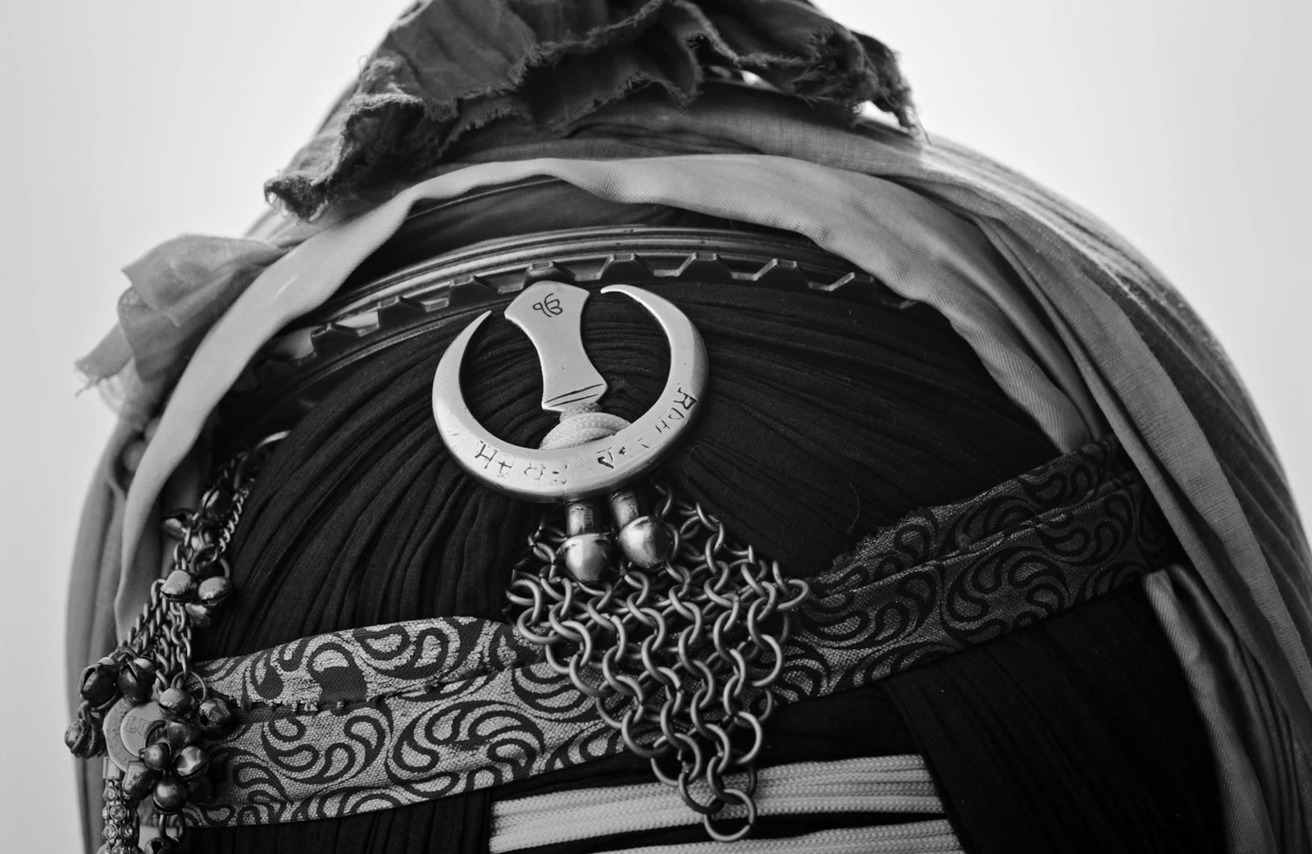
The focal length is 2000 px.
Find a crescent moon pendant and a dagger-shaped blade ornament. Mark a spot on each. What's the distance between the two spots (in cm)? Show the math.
Crescent moon pendant: pixel (588, 455), depth ≈ 41.7 cm
Dagger-shaped blade ornament: pixel (558, 344), depth ≈ 43.6 cm
Difference in the image plane ≈ 2.5 cm
Depth difference = 43.6 - 41.7 = 1.9 cm
Total distance = √(difference in the image plane² + depth difference²) = √(2.5² + 1.9²) = 3.1 cm
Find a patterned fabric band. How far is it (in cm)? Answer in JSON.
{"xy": [542, 722], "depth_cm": 41.2}
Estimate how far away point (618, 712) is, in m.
0.411
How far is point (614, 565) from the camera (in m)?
0.420
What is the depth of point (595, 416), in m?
0.426
